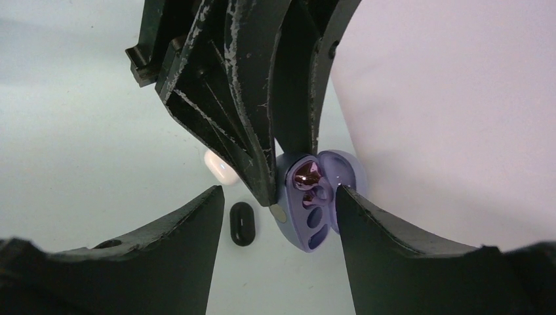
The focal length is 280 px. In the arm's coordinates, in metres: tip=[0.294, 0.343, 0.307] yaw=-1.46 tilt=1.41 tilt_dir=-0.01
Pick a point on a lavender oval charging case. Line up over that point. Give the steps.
Lavender oval charging case: at (311, 175)
Spot straight below the gripper: (279, 191)
Gap right in the image ≈ 0.012 m
Gap up in the image ≈ 0.007 m
Image right, in the arm's axes = (cos(yaw), sin(yaw)) = (cos(-1.46), sin(-1.46)) = (0.111, -0.994)
Image up, in the arm's axes = (-sin(yaw), cos(yaw)) = (0.994, 0.111)
Move = gap right × image right + gap up × image up = 0.012 × (0.111, -0.994) + 0.007 × (0.994, 0.111) = (0.008, -0.011) m
Target = tip + move = (0.294, 0.343) + (0.008, -0.011) = (0.302, 0.332) m
Length of the move = √(0.008² + (-0.011)²) = 0.014 m
Lined up before moving (within 0.02 m)? 0.014 < 0.02, so yes
